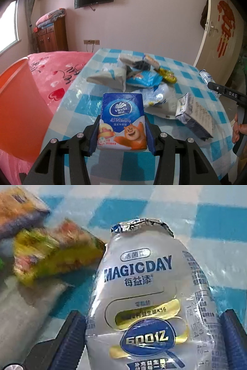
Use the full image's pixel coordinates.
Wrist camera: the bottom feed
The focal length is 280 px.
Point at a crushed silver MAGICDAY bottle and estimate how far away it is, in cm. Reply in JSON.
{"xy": [144, 273], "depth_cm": 11.5}
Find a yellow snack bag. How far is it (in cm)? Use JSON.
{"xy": [54, 250], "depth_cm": 21.9}
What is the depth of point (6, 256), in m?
0.246
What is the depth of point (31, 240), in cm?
22.8
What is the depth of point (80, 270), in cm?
25.2
